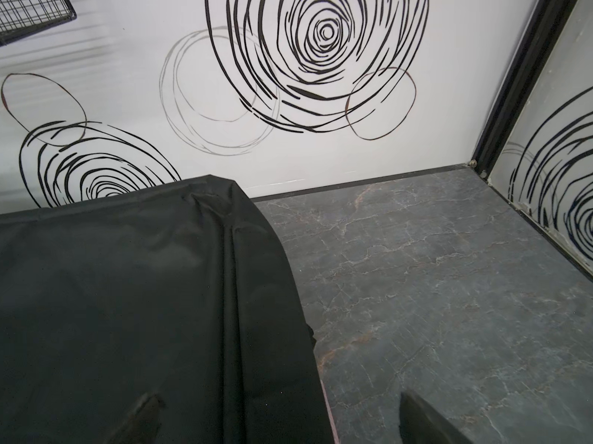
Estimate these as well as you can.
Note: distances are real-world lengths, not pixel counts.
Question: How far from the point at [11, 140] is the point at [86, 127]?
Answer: 14.6 cm

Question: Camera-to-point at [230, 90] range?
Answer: 42.5 cm

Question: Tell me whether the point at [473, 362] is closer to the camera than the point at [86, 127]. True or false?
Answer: true

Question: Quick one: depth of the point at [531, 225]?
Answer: 38.7 cm

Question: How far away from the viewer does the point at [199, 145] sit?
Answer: 47.8 cm

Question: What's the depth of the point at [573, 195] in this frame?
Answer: 38.7 cm

